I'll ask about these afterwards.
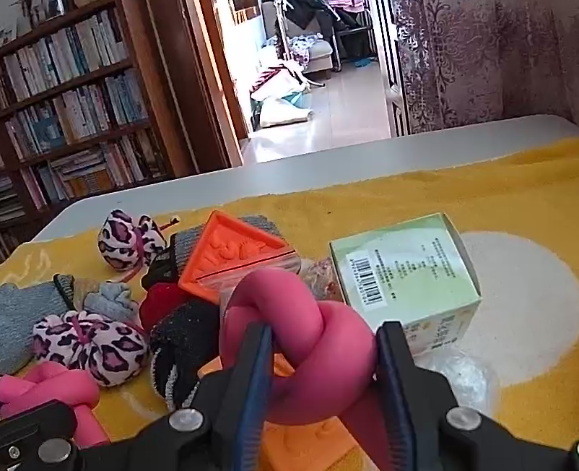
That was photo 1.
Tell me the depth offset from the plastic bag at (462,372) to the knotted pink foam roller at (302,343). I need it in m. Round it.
-0.06
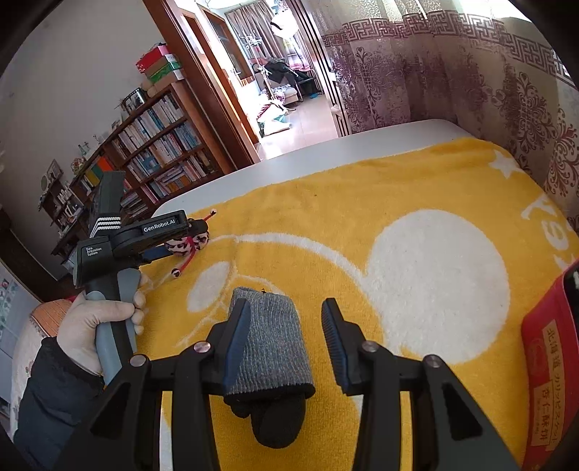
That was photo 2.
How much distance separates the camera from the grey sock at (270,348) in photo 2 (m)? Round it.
0.13
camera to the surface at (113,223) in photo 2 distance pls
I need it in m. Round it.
0.17
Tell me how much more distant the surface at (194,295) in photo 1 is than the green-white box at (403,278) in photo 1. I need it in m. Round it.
0.10
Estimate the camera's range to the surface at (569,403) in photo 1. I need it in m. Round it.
0.18
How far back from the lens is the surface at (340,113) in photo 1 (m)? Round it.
3.25
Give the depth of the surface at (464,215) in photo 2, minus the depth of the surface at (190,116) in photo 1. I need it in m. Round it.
-1.60
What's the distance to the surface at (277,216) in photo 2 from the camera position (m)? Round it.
0.29
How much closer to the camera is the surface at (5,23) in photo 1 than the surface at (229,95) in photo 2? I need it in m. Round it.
0.57
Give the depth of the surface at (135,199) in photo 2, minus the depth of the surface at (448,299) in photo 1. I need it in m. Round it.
1.50
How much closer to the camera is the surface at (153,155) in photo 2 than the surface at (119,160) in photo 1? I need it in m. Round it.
0.34
